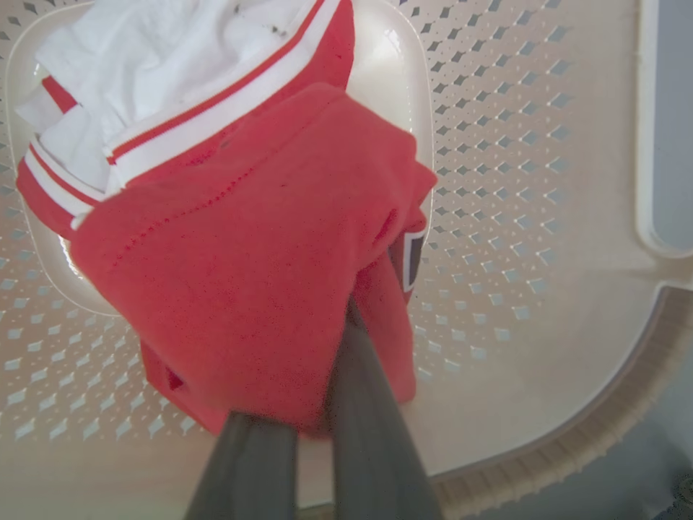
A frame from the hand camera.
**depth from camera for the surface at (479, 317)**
18.9 centimetres, roughly.

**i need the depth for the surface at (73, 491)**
Around 11.7 centimetres.

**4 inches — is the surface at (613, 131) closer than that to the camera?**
No

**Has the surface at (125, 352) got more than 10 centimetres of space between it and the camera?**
Yes

